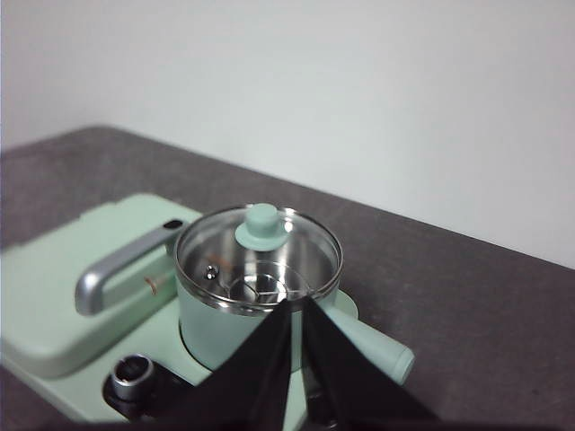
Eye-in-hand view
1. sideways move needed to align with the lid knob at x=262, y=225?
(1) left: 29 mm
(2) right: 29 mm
1
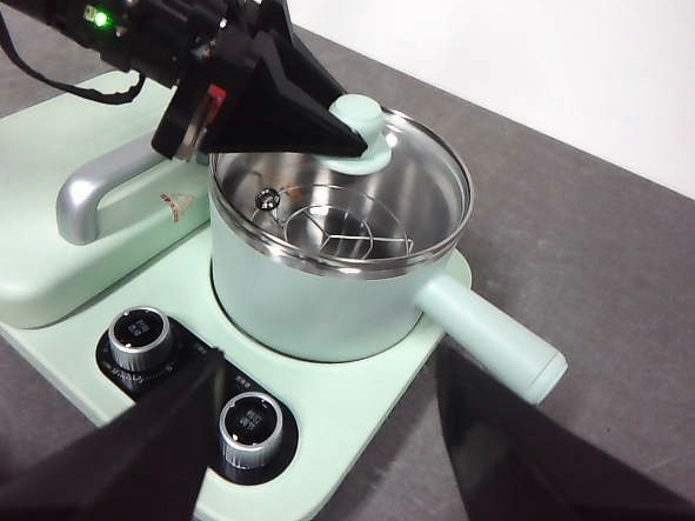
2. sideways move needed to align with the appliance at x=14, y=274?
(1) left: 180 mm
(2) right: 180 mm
1
